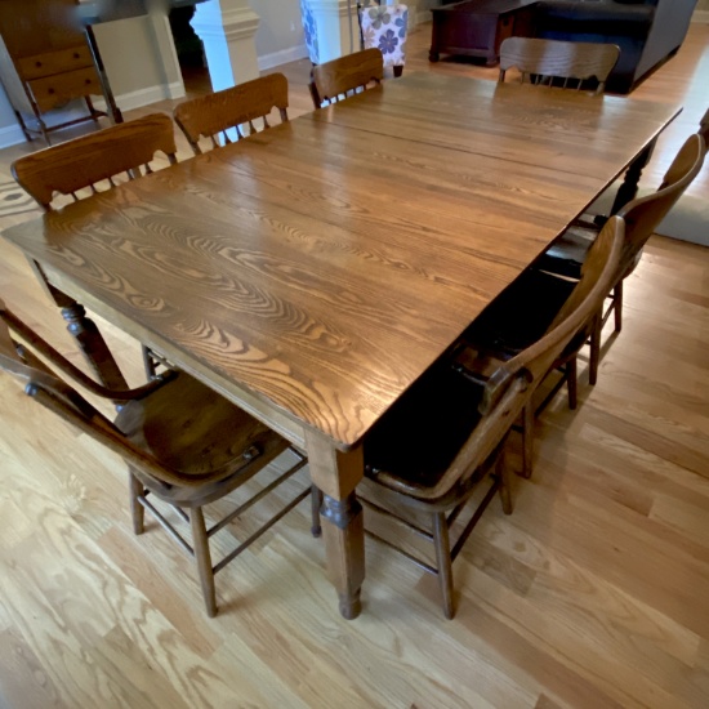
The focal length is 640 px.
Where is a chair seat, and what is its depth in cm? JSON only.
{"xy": [197, 436], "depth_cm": 179.9}
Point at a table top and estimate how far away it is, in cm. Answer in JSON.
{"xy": [339, 240], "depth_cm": 176.4}
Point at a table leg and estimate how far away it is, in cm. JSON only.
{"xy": [340, 517], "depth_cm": 156.0}
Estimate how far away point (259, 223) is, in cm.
185.7
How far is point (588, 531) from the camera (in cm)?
209.8
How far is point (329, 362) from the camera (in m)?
1.398
